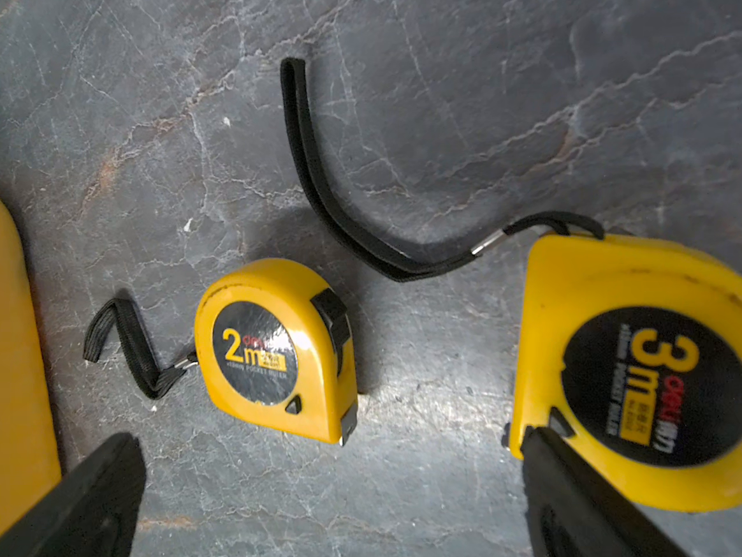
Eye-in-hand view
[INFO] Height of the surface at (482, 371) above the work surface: 0 centimetres
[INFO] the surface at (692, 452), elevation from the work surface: 3 centimetres
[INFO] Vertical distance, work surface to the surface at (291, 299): 3 centimetres
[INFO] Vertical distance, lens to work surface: 14 centimetres
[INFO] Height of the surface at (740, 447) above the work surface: 3 centimetres
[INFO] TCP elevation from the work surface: 6 centimetres
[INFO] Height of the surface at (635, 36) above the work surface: 0 centimetres
